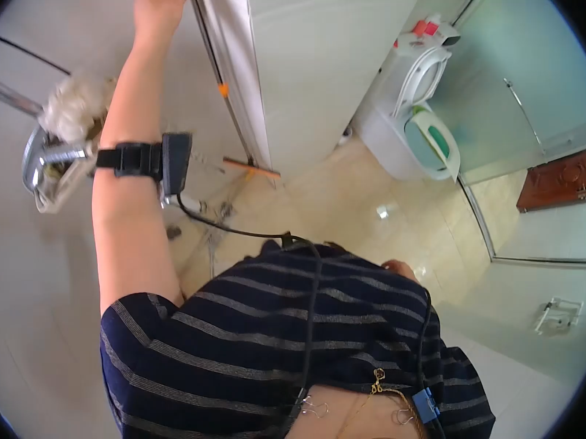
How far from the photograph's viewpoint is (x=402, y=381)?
138 millimetres

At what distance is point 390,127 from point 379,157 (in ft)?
1.07

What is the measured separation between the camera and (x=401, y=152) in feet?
3.84

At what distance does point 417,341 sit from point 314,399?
0.455 feet

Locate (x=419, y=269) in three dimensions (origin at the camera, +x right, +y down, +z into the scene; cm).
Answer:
(93.2, 36.9, 144.4)

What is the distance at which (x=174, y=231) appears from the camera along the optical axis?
4.237 feet

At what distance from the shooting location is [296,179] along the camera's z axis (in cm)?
138.2

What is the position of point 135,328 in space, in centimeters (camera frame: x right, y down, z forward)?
(-11.6, 8.3, 12.3)

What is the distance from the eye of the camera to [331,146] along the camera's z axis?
1.35m

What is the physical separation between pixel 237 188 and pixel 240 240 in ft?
1.11

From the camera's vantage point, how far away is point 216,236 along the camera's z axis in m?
1.40

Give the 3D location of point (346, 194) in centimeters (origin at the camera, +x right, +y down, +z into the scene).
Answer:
(32.6, -15.3, 135.0)

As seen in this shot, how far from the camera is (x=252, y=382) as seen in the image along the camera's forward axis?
0.426 feet

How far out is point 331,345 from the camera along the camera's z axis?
0.573 feet

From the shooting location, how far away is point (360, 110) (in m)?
1.16
